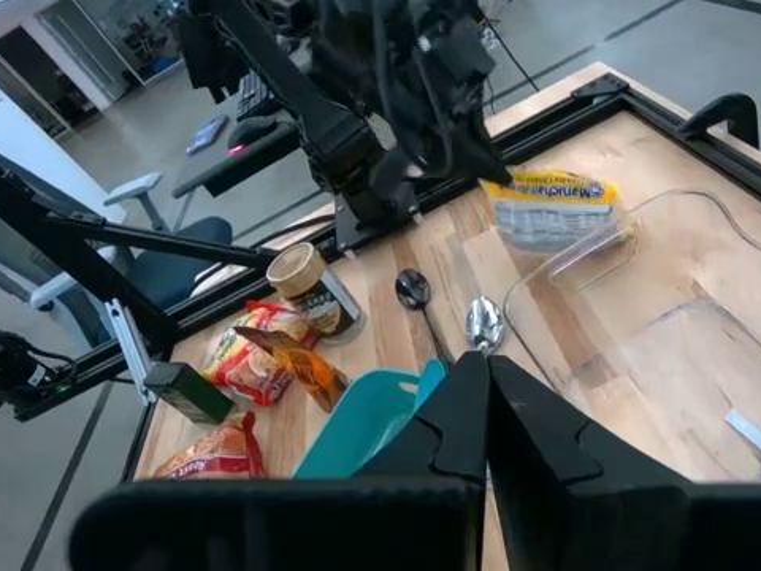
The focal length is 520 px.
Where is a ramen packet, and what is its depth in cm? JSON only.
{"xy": [222, 457], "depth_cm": 48.1}
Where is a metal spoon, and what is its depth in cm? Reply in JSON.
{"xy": [413, 287], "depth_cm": 58.2}
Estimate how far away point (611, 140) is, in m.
0.644
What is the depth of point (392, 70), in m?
0.413
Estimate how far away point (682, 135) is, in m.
0.563
